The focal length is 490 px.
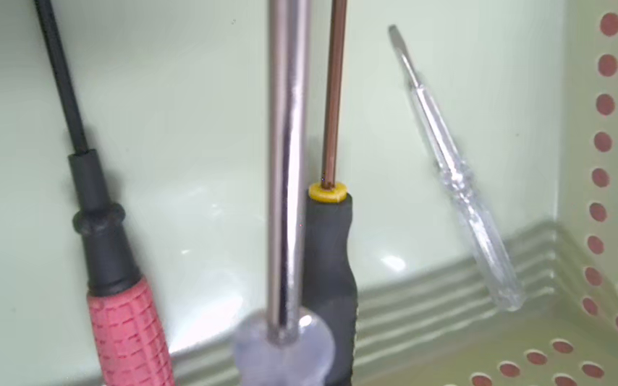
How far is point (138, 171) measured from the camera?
0.163 m

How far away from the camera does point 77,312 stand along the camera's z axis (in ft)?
0.559

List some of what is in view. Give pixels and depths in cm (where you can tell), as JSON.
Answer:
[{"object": "small clear tester", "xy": [462, 183]}, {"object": "screwdriver", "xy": [291, 18]}, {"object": "black driver", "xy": [333, 274], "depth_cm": 17.7}, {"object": "pink driver", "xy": [130, 362], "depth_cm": 16.1}]

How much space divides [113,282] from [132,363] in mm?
26

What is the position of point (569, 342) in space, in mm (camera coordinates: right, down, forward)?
(119, 63, 235)

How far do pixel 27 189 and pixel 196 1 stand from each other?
7.8cm

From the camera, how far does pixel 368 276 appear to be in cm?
21.0

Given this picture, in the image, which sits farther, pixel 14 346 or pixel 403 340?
pixel 403 340

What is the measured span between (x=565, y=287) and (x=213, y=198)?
6.81 inches

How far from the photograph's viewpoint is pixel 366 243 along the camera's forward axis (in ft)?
0.671

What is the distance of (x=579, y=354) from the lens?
0.229 m

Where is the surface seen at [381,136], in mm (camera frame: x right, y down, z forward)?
(28, -21, 192)

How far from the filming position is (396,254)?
211 millimetres

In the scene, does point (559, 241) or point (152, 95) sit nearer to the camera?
point (152, 95)

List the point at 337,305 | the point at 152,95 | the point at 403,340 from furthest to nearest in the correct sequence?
the point at 403,340 > the point at 337,305 > the point at 152,95

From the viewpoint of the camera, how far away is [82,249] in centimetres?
16.4

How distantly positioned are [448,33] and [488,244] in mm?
93

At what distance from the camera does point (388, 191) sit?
201 mm
